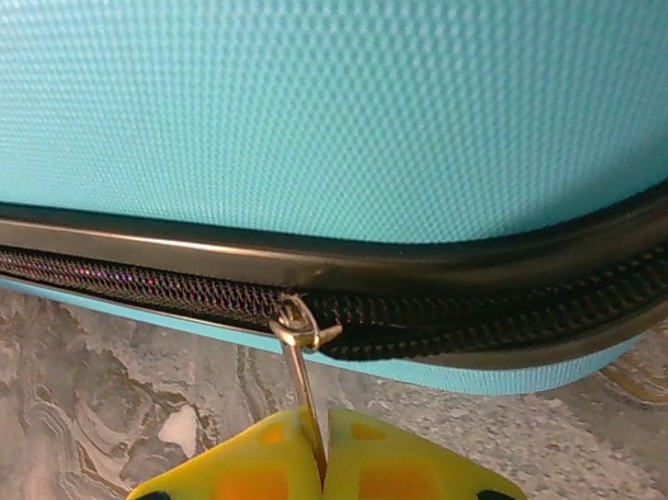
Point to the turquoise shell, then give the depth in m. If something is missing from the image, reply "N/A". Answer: [318, 72], 0.053 metres
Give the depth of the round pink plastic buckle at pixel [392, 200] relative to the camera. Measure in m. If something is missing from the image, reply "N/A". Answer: N/A
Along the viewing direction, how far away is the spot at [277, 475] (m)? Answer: 0.069 metres
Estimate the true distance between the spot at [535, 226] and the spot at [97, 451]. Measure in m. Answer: 0.221 metres
